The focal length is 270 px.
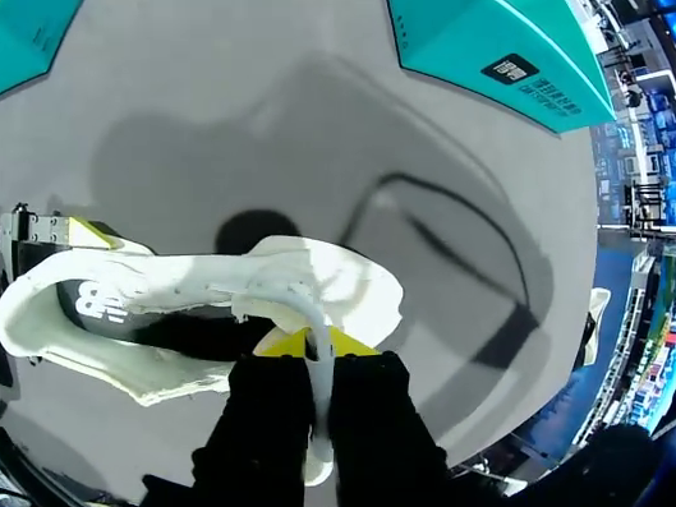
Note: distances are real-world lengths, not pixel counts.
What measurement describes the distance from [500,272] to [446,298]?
0.319 feet

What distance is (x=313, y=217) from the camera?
22.5 cm

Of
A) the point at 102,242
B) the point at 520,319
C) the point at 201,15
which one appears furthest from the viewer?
the point at 520,319

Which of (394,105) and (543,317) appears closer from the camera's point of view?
(394,105)

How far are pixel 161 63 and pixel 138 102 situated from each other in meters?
0.045

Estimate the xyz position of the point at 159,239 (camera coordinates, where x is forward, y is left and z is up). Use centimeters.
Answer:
(18.7, 14.6, 0.9)

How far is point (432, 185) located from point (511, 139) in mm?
174

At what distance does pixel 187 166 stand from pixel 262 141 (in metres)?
0.067

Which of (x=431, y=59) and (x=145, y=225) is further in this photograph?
(x=431, y=59)

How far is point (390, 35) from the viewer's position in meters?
0.227

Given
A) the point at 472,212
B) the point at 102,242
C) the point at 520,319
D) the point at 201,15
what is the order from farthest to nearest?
the point at 520,319 > the point at 472,212 > the point at 201,15 > the point at 102,242

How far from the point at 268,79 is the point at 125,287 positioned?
8.11 inches

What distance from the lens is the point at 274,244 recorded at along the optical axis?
212 mm

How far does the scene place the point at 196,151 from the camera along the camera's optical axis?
0.188 m

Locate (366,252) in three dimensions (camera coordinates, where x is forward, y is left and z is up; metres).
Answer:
(0.244, -0.025, 0.001)

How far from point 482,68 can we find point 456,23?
82 mm

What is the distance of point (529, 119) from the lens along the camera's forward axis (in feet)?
1.015

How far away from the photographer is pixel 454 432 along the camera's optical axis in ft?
1.070

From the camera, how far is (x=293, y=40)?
0.198 metres

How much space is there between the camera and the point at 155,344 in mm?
185

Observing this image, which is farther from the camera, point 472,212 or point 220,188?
point 472,212

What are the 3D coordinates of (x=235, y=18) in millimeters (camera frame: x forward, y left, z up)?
(176, 97, 230)

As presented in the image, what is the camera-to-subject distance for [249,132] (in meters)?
0.200
